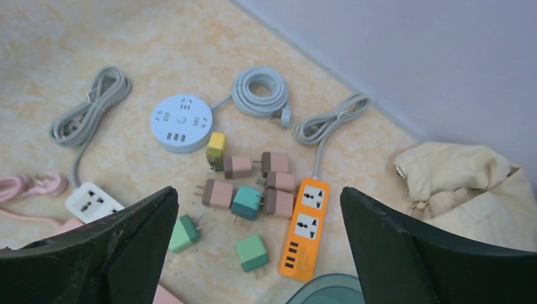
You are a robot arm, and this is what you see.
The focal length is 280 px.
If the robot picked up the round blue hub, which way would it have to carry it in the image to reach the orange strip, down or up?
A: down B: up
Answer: A
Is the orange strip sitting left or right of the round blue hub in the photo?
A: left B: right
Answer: B
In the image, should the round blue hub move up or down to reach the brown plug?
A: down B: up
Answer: A
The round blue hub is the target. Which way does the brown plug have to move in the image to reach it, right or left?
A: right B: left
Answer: B
